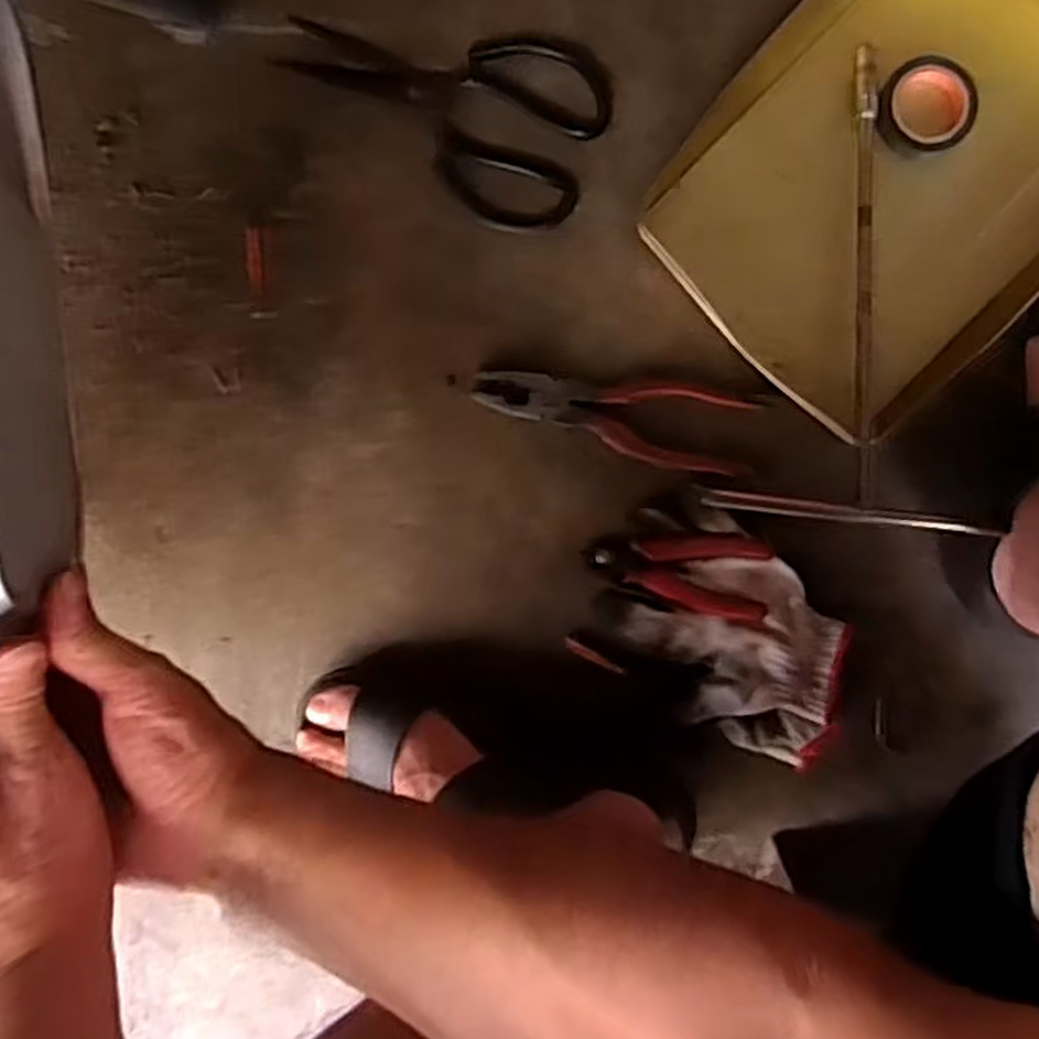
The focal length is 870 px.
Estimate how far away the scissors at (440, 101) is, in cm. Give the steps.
Edge pixels: (276, 63), (614, 86)
True span across the view ≈ 22.0 cm
Span in the image = √((614 − 276)² + (86 − 63)²) = 339 px
Depth = focal length × true span ÷ span in the image = 870 × 22.0 ÷ 339 = 56.5 cm
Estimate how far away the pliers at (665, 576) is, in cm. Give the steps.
Edge pixels: (588, 566), (764, 605)
True span across the view ≈ 11.7 cm
Span in the image = √((764 − 588)² + (605 − 566)²) = 180 px
Depth = focal length × true span ÷ span in the image = 870 × 11.7 ÷ 180 = 56.5 cm
